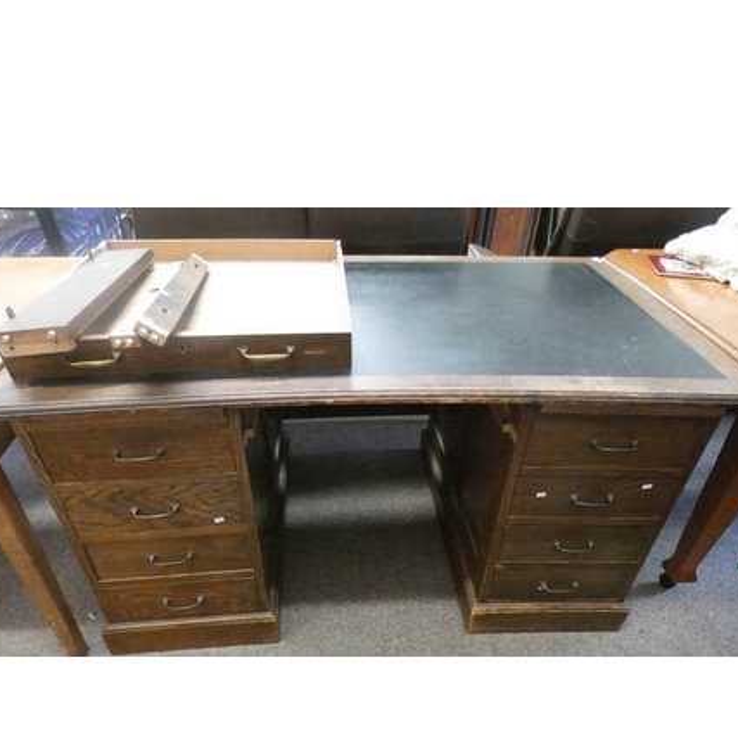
What is the depth value of the desk top at pixel <457, 348> in inches?
44.1 inches
What distance is the wooden drawer at pixel <137, 448> from the camera at in inches?
41.1 inches
Say how far the desk top at pixel <457, 348> is from the wooden drawer at pixel <137, 448>. Measure in inches.
25.3 inches
Based on this photo, what's the distance between pixel <536, 384> and pixel <194, 439> in inches?
25.2 inches
